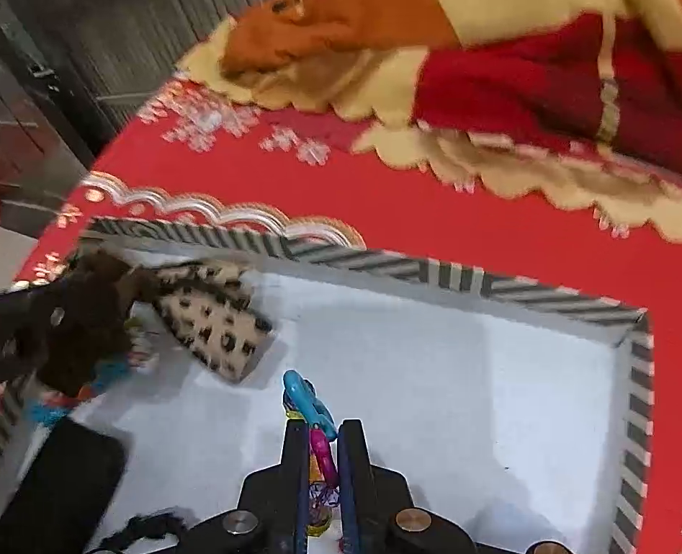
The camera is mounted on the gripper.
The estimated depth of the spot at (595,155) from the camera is 10.2 inches.
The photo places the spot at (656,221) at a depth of 9.1 inches.
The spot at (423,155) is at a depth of 11.1 inches.
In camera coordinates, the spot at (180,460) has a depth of 8.0 inches.
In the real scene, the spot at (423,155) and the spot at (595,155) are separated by 4.8 inches, point to point.
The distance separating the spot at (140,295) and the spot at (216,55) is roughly 12.2 inches.
